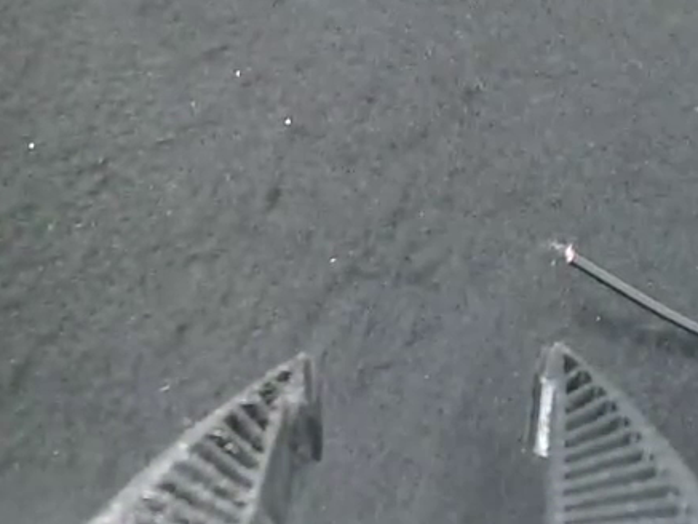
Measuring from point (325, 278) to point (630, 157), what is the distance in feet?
0.309

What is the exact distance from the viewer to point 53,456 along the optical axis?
6.95 inches

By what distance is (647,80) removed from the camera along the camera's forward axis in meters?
0.215

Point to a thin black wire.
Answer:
[682,323]

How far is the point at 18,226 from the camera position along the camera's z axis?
20.1cm

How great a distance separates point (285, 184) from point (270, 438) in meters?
0.105

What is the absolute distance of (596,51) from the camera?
22.0cm

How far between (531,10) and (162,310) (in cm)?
14.4

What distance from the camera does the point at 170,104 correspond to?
216 millimetres

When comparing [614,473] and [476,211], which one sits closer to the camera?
[614,473]

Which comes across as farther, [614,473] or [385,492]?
[385,492]

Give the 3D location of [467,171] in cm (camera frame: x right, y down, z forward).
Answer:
(3.3, -2.6, 20.5)

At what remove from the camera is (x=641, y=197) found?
0.200 metres

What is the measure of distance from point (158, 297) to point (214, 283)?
0.048 feet

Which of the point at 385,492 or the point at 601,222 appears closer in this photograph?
the point at 385,492

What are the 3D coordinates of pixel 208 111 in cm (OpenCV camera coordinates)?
(-4.1, -4.4, 21.4)

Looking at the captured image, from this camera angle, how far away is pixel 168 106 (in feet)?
0.707

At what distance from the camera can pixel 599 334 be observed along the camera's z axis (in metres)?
0.185
